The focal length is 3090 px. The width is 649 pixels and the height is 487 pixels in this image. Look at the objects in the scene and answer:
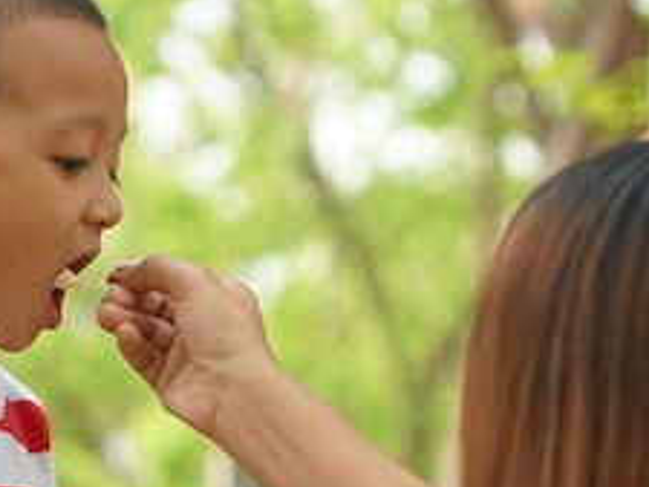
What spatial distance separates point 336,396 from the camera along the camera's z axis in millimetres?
27418

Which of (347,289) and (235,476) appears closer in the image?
(235,476)

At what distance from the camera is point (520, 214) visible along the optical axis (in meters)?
1.94

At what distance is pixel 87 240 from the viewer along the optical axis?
8.47 ft

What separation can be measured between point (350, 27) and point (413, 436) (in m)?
3.17

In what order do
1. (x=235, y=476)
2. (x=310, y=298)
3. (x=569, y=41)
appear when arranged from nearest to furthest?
(x=569, y=41), (x=235, y=476), (x=310, y=298)

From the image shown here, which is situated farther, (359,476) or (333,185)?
(333,185)

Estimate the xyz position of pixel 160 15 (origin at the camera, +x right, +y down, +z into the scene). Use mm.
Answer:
(-1133, -1569, 21334)

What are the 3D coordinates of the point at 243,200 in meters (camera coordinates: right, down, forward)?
(-0.64, -0.34, 24.57)

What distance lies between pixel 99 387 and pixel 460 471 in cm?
2992

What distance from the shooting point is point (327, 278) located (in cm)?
2713

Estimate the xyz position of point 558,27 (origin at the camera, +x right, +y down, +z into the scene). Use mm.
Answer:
(1010, -935, 13452)

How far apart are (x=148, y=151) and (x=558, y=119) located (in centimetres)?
1272

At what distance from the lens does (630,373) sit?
181cm

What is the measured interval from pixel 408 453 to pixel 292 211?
2.19m

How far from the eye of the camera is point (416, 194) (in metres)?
23.3

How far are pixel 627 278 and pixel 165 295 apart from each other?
988mm

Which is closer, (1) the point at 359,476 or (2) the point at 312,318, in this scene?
(1) the point at 359,476

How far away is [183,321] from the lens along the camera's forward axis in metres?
2.74

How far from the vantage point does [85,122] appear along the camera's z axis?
2564 mm

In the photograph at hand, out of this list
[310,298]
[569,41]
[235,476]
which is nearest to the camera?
[569,41]

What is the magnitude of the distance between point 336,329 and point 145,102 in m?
5.85

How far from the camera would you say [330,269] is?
26897 millimetres
